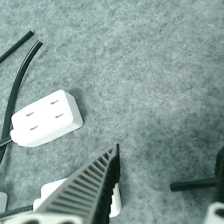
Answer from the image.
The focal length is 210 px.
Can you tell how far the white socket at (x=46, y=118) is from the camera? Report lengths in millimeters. Around 161 mm.
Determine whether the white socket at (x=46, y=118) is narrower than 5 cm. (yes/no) Yes
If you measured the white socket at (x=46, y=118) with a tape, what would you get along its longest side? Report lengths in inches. 2.3 in, roughly.
